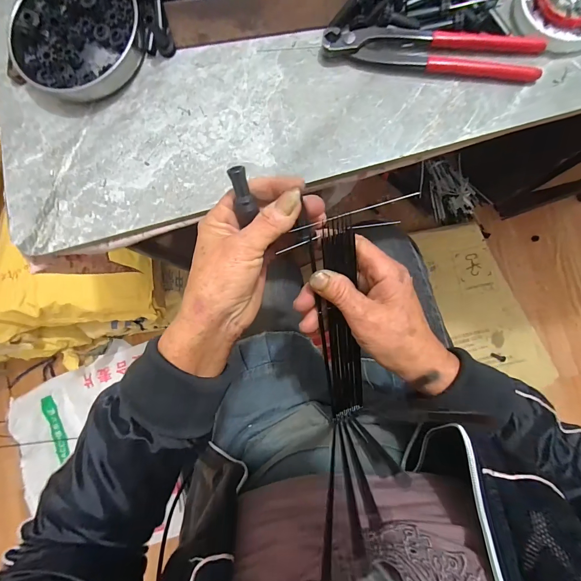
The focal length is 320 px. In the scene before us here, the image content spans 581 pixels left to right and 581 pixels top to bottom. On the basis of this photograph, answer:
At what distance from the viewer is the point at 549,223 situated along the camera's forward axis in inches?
42.15

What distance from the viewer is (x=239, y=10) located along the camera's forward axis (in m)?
0.315

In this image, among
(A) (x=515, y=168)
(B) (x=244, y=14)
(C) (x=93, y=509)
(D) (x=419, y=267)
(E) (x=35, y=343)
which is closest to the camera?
(C) (x=93, y=509)

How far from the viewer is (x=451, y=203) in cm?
103.0

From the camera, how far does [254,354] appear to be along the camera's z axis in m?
0.470

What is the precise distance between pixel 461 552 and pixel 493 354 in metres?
1.023

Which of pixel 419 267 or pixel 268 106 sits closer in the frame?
pixel 268 106

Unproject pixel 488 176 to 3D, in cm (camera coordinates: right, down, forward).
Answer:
(61.6, -35.6, 98.6)

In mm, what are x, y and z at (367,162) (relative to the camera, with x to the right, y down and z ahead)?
(74, -124, 306)

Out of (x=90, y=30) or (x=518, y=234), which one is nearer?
(x=90, y=30)

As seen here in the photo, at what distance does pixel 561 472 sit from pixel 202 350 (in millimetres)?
273

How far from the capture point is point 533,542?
0.155 meters

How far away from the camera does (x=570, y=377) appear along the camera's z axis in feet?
3.376

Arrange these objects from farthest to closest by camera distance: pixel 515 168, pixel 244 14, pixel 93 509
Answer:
1. pixel 515 168
2. pixel 244 14
3. pixel 93 509

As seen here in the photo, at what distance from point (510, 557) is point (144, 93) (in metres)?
0.473

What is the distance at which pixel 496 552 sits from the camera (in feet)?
0.536

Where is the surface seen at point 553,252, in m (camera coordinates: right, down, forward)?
(0.873, -0.126, 1.052)

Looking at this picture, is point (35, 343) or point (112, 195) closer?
point (112, 195)

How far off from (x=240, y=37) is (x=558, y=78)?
313mm

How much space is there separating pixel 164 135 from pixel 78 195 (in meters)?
0.112

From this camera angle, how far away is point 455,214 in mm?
1028

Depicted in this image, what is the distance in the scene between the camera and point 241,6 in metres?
0.312

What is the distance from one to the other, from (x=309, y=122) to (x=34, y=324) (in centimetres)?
93.5
